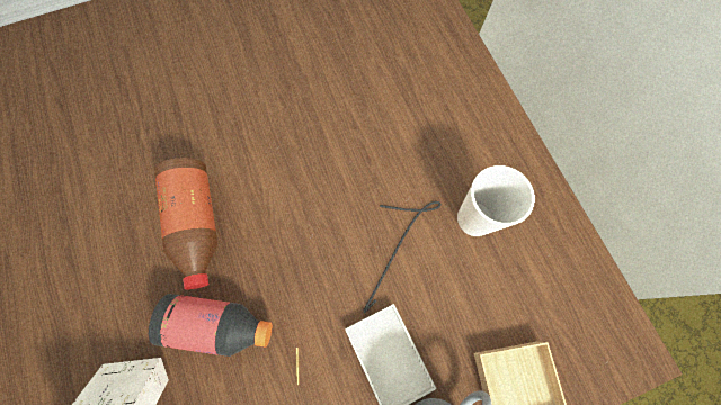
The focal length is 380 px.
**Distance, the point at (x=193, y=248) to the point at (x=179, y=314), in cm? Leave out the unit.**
8

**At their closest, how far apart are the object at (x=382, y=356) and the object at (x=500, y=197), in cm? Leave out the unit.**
15

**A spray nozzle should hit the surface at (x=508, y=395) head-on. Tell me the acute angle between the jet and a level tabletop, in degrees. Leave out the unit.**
90

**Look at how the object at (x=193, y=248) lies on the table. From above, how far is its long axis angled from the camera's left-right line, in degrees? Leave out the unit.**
75

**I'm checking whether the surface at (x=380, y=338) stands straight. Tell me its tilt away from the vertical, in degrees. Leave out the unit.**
90

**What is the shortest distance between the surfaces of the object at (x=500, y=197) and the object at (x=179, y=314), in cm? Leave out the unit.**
29

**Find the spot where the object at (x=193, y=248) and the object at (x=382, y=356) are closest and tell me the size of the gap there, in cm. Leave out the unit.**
19

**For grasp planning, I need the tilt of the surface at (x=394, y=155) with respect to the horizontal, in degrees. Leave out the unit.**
0

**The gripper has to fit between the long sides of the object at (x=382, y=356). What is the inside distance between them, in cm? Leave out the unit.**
7

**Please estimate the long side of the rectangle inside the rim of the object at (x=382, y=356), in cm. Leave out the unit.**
11

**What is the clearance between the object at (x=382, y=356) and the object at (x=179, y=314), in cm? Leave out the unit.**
10

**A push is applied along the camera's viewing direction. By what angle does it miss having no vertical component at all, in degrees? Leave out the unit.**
73

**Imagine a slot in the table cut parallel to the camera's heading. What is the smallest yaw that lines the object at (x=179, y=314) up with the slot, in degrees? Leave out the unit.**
83

